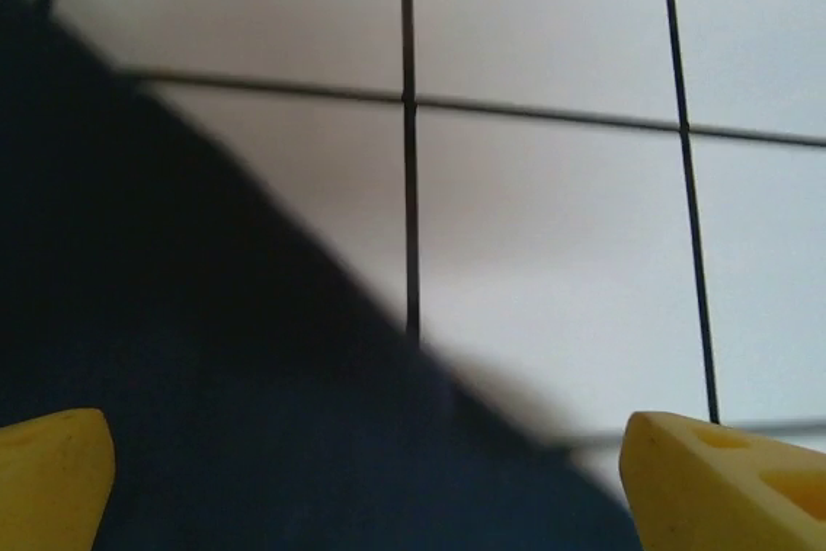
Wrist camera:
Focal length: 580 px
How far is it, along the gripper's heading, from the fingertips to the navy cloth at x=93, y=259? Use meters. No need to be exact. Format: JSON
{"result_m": 0.05}

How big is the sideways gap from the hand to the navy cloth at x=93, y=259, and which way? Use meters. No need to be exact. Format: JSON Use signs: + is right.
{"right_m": -0.07}

